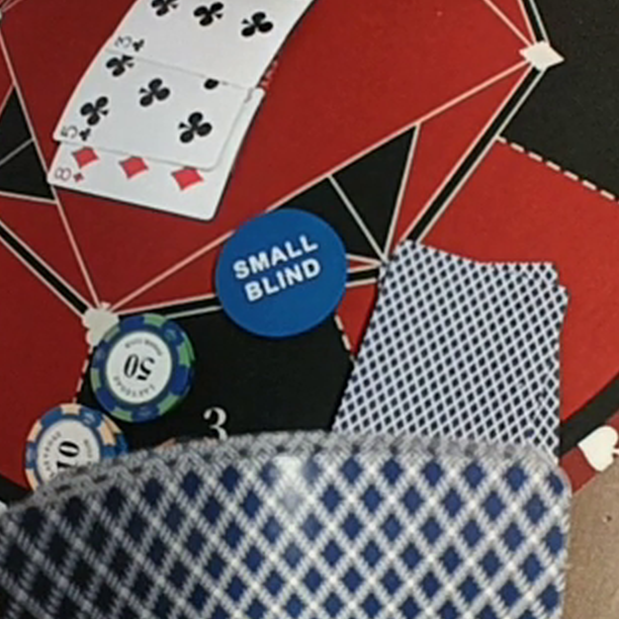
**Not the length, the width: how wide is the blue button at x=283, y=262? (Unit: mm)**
Around 48 millimetres, I'd say.

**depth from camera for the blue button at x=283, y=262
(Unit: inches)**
9.4 inches from the camera.

